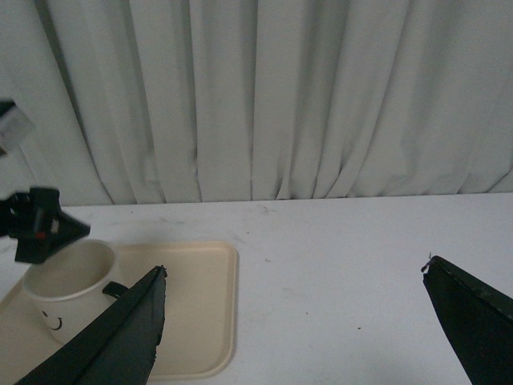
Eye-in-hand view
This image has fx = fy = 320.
The arm's lateral step to align the jaws with the plate @ (201,297) is 8.3 centimetres to the left.
In the gripper's forward direction, the gap from the tips to the plate @ (201,297) measures 22.5 centimetres.
In the end effector's frame, the plate @ (201,297)'s up/down displacement from the approach line is 26.2 centimetres down.
